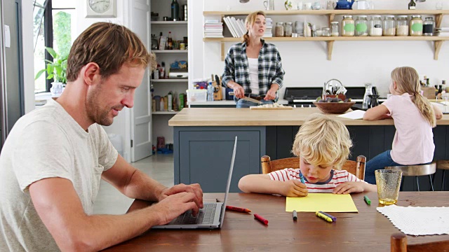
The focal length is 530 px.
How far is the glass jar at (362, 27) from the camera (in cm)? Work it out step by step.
Endpoints: (361, 15), (361, 36)
Real size ≈ 24.6 cm
Size in pixels = 36 - 15 = 21 px
Distance = focal length * real size / size in pixels = 530 * 24.6 / 21 = 620.9 cm
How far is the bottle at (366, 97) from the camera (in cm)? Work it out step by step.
Endpoints: (369, 82), (366, 108)
Real size ≈ 23.8 cm
Size in pixels = sqrt((369 - 366)^2 + (108 - 82)^2) = 26 px
Distance = focal length * real size / size in pixels = 530 * 23.8 / 26 = 485.2 cm
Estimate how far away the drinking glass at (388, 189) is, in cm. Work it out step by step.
Endpoints: (387, 169), (387, 205)
Real size ≈ 11.9 cm
Size in pixels = 205 - 169 = 36 px
Distance = focal length * real size / size in pixels = 530 * 11.9 / 36 = 175.2 cm
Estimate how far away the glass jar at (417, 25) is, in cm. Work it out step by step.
Endpoints: (416, 15), (416, 36)
Real size ≈ 25.0 cm
Size in pixels = 36 - 15 = 21 px
Distance = focal length * real size / size in pixels = 530 * 25.0 / 21 = 631.0 cm
